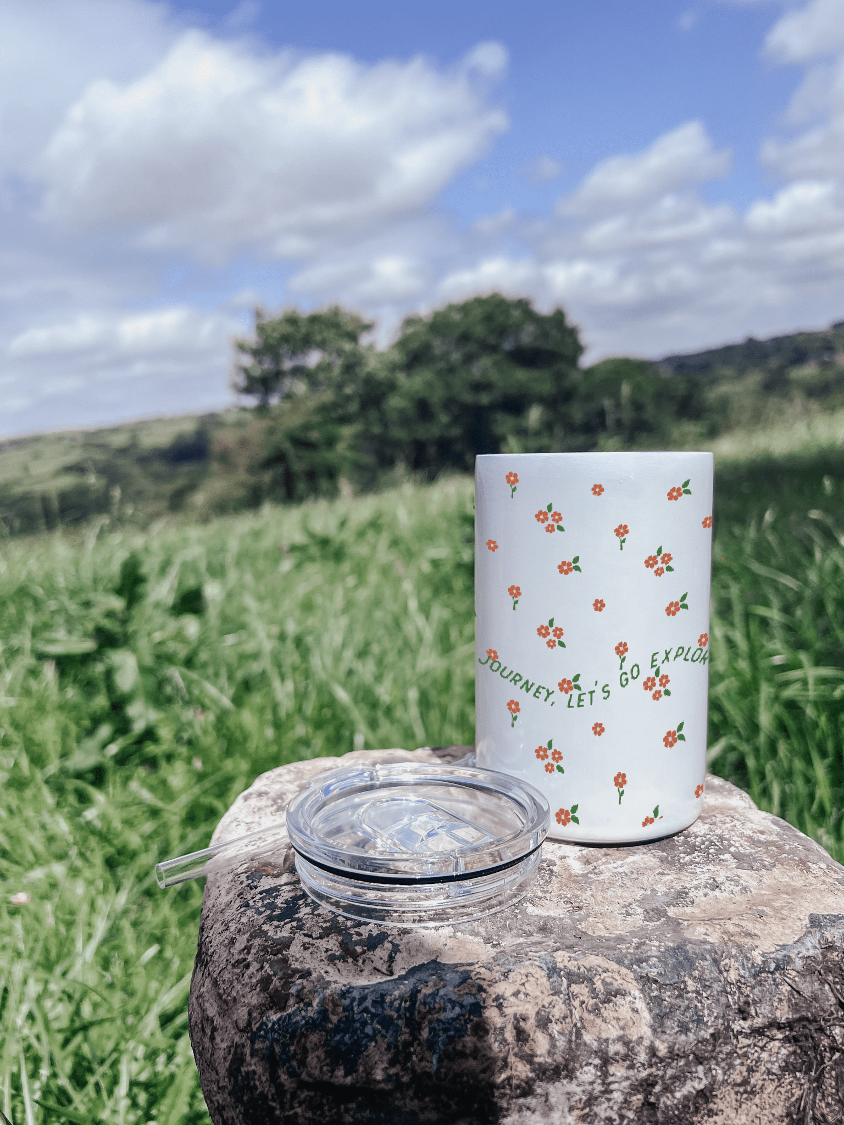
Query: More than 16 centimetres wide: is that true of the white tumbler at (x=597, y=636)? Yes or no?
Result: no
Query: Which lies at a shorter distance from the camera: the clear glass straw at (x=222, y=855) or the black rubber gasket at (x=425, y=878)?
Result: The black rubber gasket is closer to the camera.
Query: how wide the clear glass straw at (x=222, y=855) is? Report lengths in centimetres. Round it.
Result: Probably around 1 centimetre.
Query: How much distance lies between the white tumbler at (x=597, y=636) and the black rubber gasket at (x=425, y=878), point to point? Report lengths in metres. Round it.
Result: I get 0.09 metres.
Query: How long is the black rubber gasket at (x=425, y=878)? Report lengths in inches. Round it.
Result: Estimated 3 inches.
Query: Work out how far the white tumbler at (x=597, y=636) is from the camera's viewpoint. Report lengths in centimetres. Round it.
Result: Estimated at 31 centimetres.
